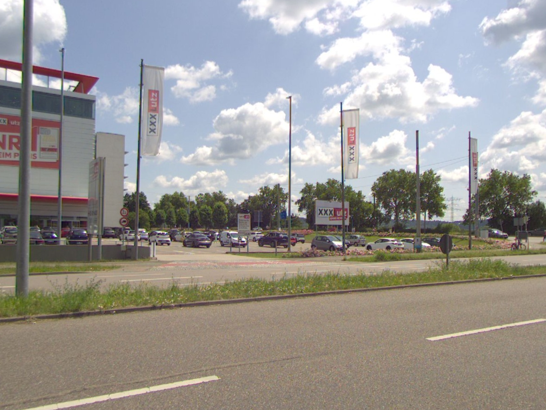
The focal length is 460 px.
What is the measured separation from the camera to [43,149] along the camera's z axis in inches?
3015

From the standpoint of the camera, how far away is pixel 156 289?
8.89 m

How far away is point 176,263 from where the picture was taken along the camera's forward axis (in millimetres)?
22920

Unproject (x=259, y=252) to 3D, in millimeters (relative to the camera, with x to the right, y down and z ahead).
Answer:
(-1025, 3284, 32798)

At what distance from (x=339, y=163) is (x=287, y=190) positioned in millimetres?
6905

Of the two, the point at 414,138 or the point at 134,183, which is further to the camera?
the point at 414,138

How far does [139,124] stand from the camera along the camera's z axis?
86.4ft

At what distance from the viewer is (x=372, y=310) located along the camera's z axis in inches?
303

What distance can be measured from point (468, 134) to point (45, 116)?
66.7 metres

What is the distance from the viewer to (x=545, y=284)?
37.8 ft

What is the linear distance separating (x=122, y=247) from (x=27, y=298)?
2606 centimetres

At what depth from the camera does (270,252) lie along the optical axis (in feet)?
106

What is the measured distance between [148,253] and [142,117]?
776cm

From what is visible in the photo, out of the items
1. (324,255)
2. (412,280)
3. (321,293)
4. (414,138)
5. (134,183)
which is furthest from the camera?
(414,138)

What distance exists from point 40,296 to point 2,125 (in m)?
78.8

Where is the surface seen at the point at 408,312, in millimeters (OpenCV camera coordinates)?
(2211, 1691, 7554)

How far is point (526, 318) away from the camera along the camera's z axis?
733 cm

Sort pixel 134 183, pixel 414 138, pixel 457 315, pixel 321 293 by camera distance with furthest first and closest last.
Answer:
pixel 414 138 > pixel 134 183 > pixel 321 293 > pixel 457 315

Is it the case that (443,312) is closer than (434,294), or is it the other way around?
(443,312)

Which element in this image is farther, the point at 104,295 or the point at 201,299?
the point at 201,299

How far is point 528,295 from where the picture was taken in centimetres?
978

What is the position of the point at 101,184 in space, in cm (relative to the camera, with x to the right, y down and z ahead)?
(-971, -111, 2525)

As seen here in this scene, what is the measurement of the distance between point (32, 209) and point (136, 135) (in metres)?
59.2
